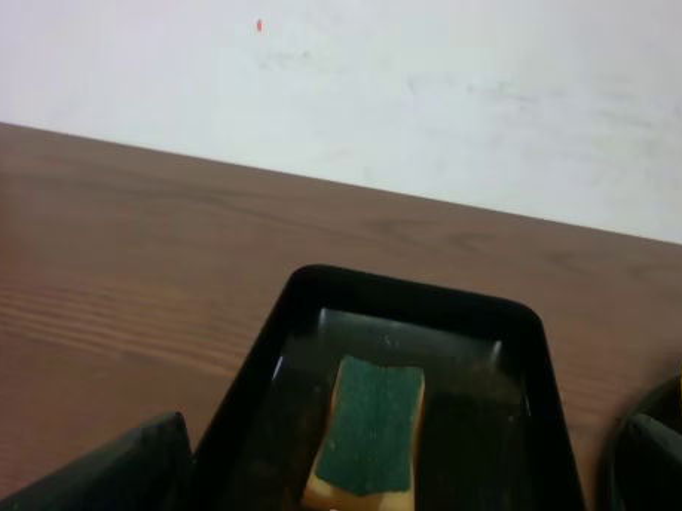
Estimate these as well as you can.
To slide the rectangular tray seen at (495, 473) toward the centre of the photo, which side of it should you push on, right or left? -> Right
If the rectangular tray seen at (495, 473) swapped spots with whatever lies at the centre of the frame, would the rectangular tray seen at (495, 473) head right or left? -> Left
